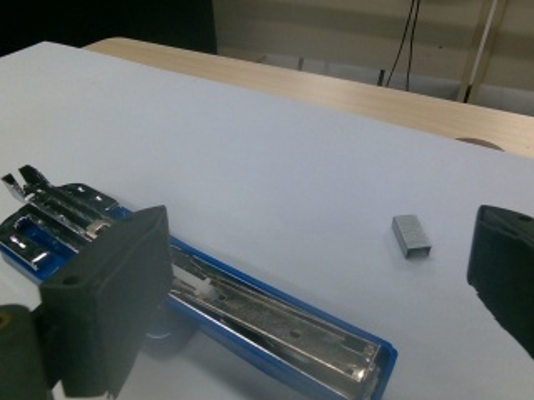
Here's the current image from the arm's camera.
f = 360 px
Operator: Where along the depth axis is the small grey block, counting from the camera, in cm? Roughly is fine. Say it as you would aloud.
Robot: nineteen centimetres
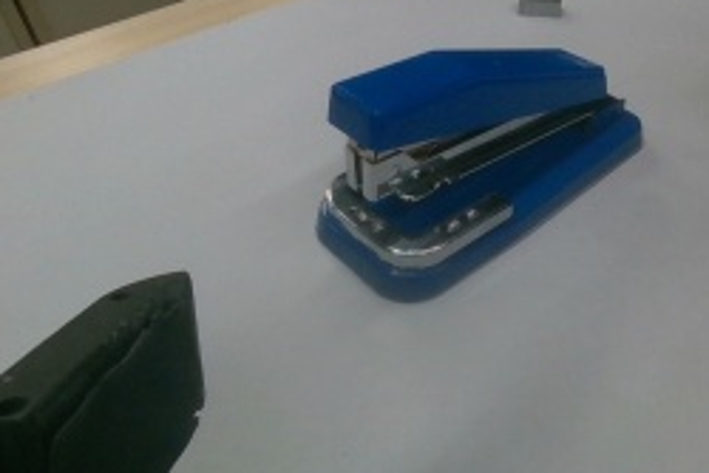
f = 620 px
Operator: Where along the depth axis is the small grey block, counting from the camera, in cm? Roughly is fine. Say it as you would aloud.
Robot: thirty-four centimetres
